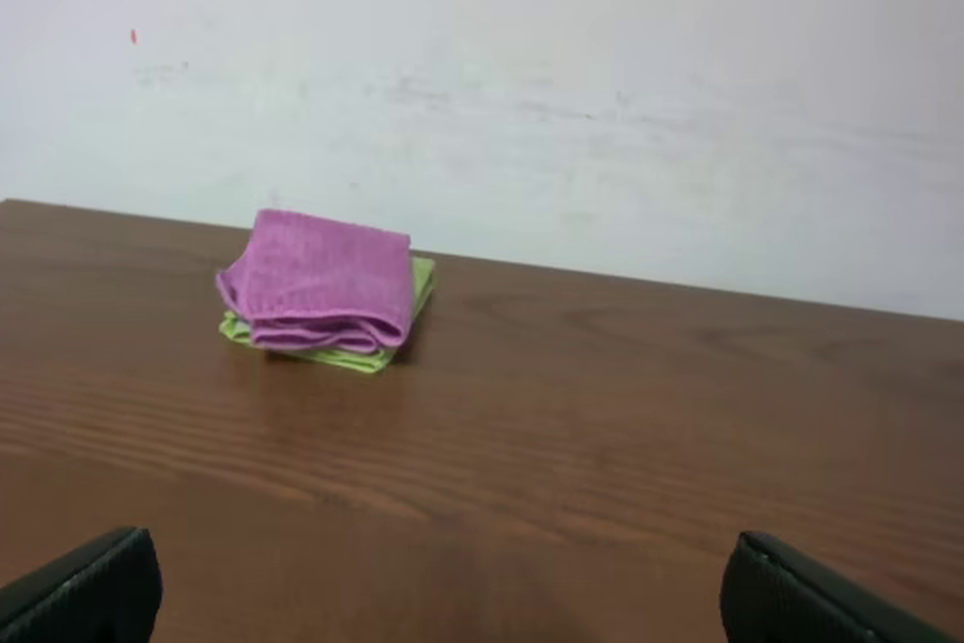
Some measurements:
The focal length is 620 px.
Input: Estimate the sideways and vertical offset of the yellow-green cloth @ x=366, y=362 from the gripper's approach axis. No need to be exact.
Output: left 0.05 m / down 0.13 m
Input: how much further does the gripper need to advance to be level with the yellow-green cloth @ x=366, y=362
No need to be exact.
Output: 0.32 m
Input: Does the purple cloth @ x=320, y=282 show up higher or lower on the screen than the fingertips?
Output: higher
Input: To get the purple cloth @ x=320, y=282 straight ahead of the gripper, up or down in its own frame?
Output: down
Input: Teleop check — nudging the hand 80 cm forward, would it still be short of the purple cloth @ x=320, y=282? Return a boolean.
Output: false
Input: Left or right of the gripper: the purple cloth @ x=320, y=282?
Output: left
